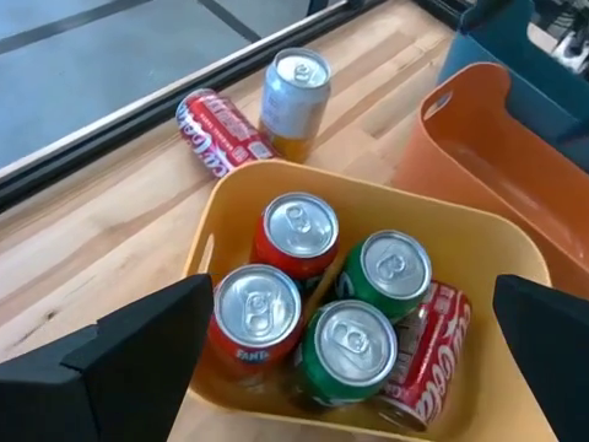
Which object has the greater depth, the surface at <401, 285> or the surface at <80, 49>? Seen from the camera, of the surface at <401, 285> and the surface at <80, 49> the further one is the surface at <80, 49>.
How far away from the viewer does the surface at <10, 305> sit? The camera's distance to the surface at <10, 305> comes out to 34.6 centimetres.
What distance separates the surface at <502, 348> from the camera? From the viewpoint of this photo, the surface at <502, 348> is 33.5 centimetres away.
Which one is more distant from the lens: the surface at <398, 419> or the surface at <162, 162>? Of the surface at <398, 419> and the surface at <162, 162>, the more remote from the camera is the surface at <162, 162>.
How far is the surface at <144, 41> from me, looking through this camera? Along the camera's viewing axis, the surface at <144, 41> is 176.7 centimetres out.
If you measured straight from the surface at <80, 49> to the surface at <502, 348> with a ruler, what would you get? The 3D distance between the surface at <80, 49> and the surface at <502, 348> comes to 188.7 centimetres.
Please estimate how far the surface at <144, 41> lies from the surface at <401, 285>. The surface at <401, 285> lies at a distance from the surface at <144, 41> of about 184.9 centimetres.
